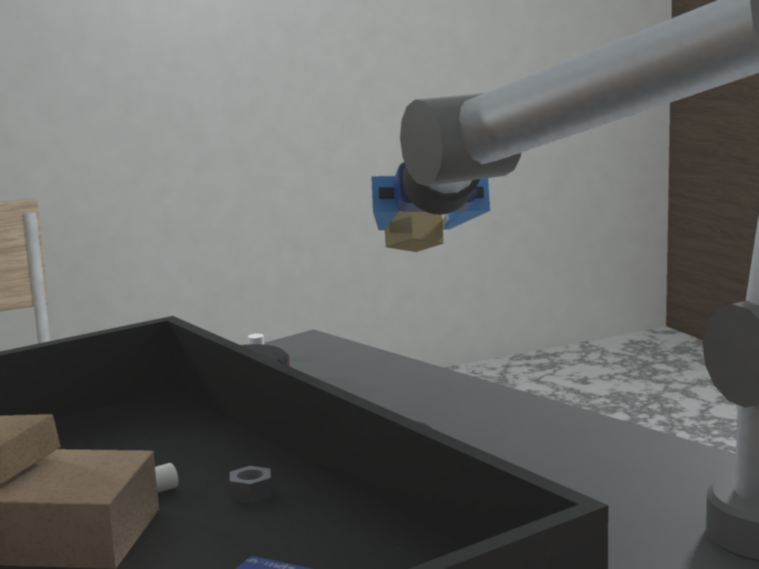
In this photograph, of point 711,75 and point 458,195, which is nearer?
point 711,75

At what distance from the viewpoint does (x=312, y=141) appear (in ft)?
12.604

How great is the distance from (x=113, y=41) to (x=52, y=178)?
430 millimetres

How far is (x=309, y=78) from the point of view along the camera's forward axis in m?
3.795

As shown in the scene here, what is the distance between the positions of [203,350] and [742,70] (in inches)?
22.80

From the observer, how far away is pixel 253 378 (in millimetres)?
1091

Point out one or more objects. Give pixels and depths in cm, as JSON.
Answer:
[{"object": "cube", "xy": [414, 231], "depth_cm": 126.2}]

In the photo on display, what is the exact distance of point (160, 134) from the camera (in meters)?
3.635

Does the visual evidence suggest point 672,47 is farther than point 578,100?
No

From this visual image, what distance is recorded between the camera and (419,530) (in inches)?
35.50

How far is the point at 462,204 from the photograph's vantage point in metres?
1.122

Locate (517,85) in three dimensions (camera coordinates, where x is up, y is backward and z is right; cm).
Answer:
(15.2, -93.9, 10.6)

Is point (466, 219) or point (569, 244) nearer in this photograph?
point (466, 219)

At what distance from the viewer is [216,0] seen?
3623mm

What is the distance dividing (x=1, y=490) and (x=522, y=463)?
418 millimetres

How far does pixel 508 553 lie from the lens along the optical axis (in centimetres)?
71.7

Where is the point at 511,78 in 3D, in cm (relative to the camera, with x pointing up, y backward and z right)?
(68.7, -409.4, 43.8)

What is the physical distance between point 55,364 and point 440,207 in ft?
1.286
